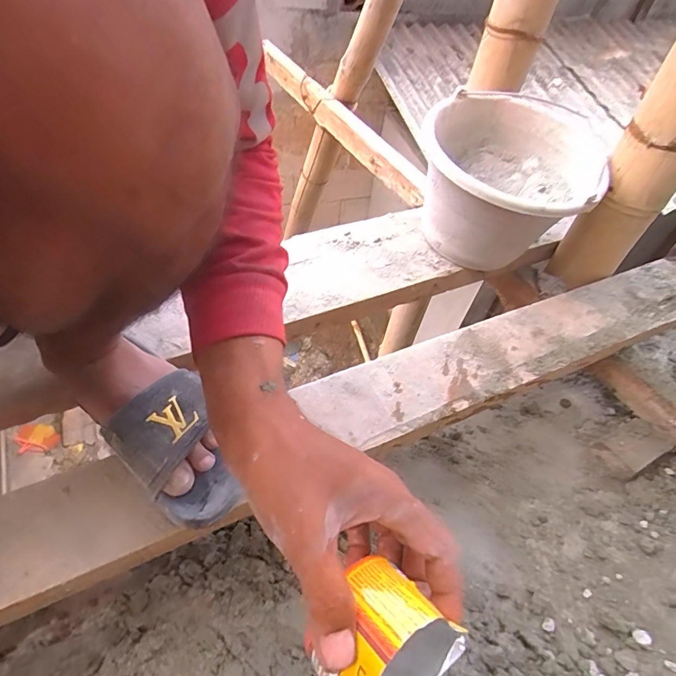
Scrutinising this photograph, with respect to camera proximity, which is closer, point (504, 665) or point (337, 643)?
point (337, 643)

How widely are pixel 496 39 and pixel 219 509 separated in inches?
27.87

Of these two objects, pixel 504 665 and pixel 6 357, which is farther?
pixel 6 357

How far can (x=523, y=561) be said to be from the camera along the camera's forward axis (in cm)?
52.2

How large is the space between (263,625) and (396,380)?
297mm

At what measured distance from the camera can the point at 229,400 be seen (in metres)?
0.240

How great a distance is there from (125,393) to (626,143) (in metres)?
0.628

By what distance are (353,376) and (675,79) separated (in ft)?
1.635

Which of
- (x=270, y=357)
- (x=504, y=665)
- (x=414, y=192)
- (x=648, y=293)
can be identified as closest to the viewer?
(x=270, y=357)

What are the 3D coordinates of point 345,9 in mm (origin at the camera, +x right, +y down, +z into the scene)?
(32, -1331, 1715)

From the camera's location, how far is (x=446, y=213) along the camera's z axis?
56.8 cm

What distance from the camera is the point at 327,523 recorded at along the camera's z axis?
0.699ft

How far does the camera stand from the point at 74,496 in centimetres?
40.1

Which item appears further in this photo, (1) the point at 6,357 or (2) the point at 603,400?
(2) the point at 603,400

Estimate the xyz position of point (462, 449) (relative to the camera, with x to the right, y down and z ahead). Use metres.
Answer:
(0.186, 0.167, 0.633)

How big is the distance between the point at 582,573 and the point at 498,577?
0.103 metres

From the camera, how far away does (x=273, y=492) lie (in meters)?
0.209

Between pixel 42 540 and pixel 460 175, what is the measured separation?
562 millimetres

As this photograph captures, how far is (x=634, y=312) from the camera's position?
23.39 inches

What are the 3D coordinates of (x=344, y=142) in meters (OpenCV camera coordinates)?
(0.016, -0.459, 0.994)

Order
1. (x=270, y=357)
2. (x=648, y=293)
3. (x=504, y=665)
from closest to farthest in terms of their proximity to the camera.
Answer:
(x=270, y=357) < (x=504, y=665) < (x=648, y=293)

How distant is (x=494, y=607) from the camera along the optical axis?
486 millimetres

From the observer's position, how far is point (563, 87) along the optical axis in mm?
1517
